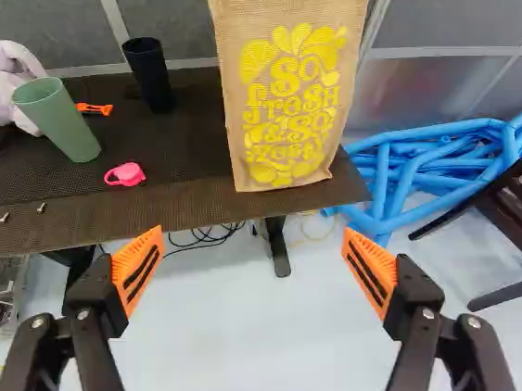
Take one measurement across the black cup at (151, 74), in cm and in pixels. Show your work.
True size ≈ 7.7 cm
Endpoints: (136, 80), (166, 70)
Size in pixels = √((166 - 136)² + (80 - 70)²) = 32 px
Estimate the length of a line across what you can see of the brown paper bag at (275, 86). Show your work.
True size ≈ 20.9 cm
Endpoints: (223, 93), (355, 76)
Size in pixels = √((355 - 223)² + (93 - 76)²) = 133 px
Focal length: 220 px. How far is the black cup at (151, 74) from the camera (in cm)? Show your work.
Distance = focal length × true size / size in pixels = 220 × 7.7 / 32 = 52.9 cm
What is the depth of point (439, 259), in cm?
105.9
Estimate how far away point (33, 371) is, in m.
0.081
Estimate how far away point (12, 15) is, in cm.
66.2
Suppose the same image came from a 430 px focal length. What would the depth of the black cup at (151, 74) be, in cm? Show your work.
Distance = focal length × true size / size in pixels = 430 × 7.7 / 32 = 103.5 cm
